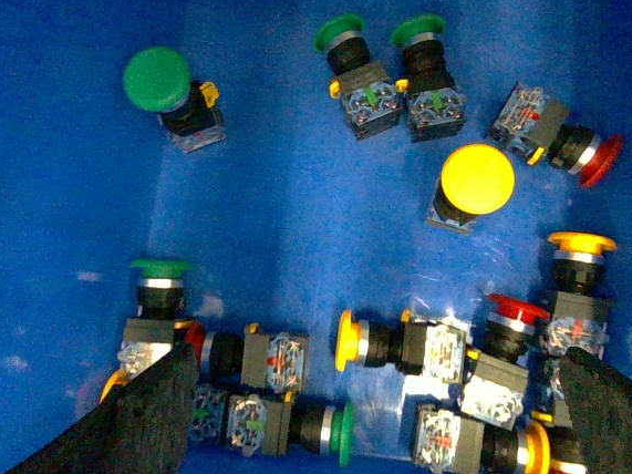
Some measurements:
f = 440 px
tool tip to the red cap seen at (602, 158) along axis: 185 mm
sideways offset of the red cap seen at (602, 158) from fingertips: 156 mm right
